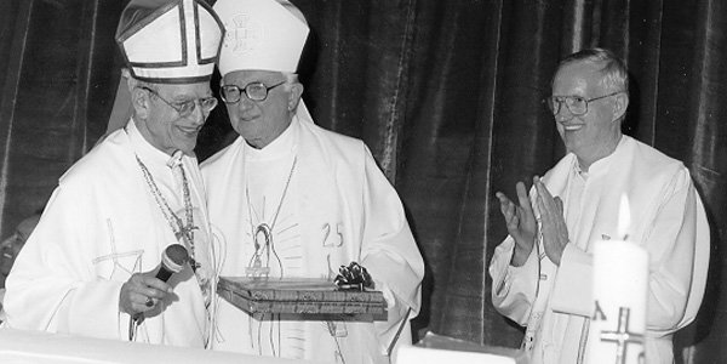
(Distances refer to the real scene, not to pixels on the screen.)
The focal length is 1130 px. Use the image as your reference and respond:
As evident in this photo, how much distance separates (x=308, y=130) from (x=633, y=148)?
1.13 m

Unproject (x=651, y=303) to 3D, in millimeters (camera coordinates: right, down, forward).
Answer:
(888, 376, 3498)

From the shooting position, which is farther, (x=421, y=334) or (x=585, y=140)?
(x=421, y=334)

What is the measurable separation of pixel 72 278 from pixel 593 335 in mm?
2046

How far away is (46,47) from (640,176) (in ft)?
8.12

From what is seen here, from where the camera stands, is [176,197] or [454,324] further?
[454,324]

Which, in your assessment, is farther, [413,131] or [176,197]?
[413,131]

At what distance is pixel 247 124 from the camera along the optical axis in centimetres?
385

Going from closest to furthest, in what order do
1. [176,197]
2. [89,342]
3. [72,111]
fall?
[89,342] → [176,197] → [72,111]

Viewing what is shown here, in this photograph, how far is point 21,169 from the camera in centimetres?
469

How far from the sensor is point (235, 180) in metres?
3.92

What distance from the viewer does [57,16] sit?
4680mm

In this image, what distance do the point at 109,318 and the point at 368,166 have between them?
134 centimetres

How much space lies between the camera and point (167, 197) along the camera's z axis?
333 centimetres

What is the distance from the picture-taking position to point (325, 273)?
151 inches

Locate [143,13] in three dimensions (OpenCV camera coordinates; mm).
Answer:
(-657, -501, 3387)

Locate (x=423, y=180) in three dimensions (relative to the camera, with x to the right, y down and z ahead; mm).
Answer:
(266, -8, 5023)

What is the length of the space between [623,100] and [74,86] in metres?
2.26

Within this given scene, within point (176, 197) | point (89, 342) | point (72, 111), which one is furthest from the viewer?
point (72, 111)

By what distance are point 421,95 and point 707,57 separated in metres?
1.23

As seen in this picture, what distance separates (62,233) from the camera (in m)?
3.09

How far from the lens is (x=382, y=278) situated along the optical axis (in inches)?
148

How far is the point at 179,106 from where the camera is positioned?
10.8 feet
